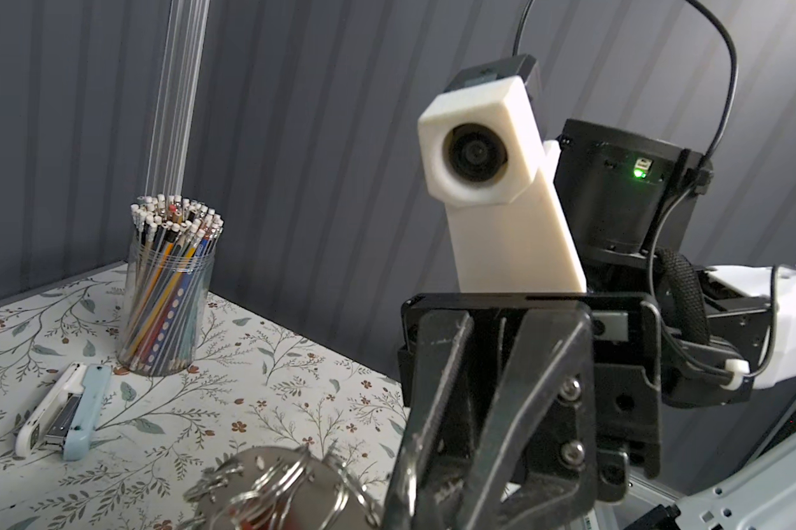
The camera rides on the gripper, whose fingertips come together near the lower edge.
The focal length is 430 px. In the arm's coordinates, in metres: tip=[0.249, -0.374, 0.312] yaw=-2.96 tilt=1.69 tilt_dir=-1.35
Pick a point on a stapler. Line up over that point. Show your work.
Stapler: pixel (69, 415)
Spot straight below the gripper: below the picture
Error right in the picture: about -0.244 m
Error up in the picture: about 0.266 m
Picture right, in the arm's axes = (cos(yaw), sin(yaw)) = (cos(-2.96), sin(-2.96)) = (-0.984, -0.181)
Picture up, in the arm's axes = (-sin(yaw), cos(yaw)) = (0.181, -0.984)
Move = error right * picture right + error up * picture up = -0.244 * (-0.984, -0.181) + 0.266 * (0.181, -0.984) = (0.288, -0.218) m
Target = tip + move = (0.249, -0.374) + (0.288, -0.218) = (0.537, -0.592) m
Distance to move = sqrt(0.288^2 + (-0.218)^2) = 0.361 m
Lined up already (within 0.02 m)? 0.361 >= 0.02, so no
